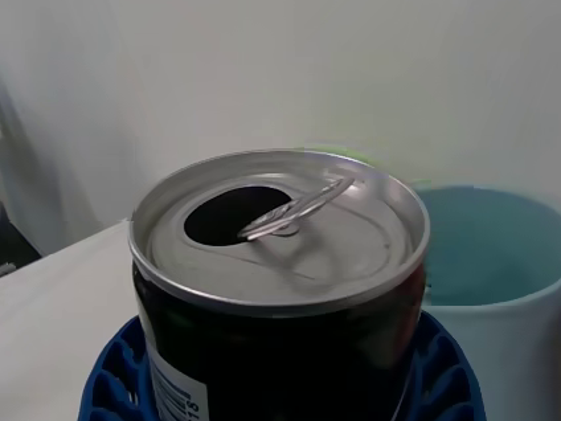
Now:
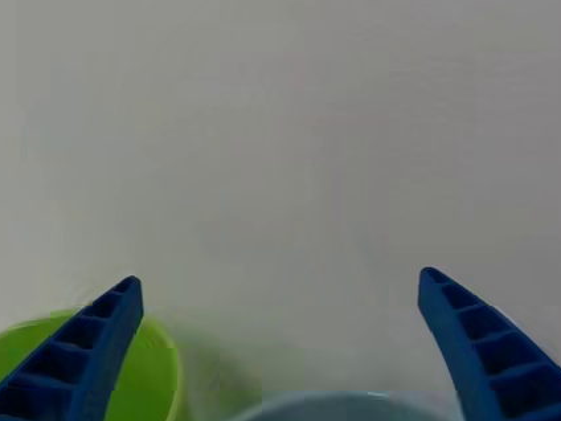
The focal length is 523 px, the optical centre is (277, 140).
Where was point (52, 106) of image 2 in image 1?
[305, 26]
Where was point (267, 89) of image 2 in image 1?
[439, 8]
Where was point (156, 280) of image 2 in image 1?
[357, 137]
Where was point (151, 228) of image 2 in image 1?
[358, 101]
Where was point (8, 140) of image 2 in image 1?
[271, 51]
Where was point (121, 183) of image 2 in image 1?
[342, 72]
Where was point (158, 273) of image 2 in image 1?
[358, 132]
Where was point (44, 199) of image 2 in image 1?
[288, 89]
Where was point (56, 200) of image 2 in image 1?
[296, 89]
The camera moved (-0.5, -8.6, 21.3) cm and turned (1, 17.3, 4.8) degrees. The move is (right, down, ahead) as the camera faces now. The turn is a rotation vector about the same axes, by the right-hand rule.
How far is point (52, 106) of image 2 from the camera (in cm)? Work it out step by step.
Same point in image 1: (305, 26)
Lens distortion: small
With the camera's turn undone = (305, 26) rotated by (-1, -17.3, -4.8) degrees = (135, 37)
Shift in x = 135 − 52 = 83 px
Pixels from centre = 135 − 277 = -142 px
Depth = (focal length × move right − pixels from centre × move ahead) ÷ shift = (523 × (-0.5) − (-142) × 21.3) ÷ 83 = (-261.5 − (-3024.6)) ÷ 83 = 2763.1 ÷ 83 = 33.3 cm
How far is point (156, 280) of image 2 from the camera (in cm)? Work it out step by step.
Same point in image 1: (357, 137)
Lens distortion: small
With the camera's turn undone = (357, 137) rotated by (-1, -17.3, -4.8) degrees = (198, 146)
Shift in y = 146 − 280 = -134 px
Pixels from centre = 146 − 140 = 6 px
Depth = (focal length × move down − pixels from centre × move ahead) ÷ shift = (523 × (-8.6) − 6 × 21.3) ÷ (-134) = (-4497.8 − 127.8) ÷ (-134) = -4625.6 ÷ (-134) = 34.5 cm
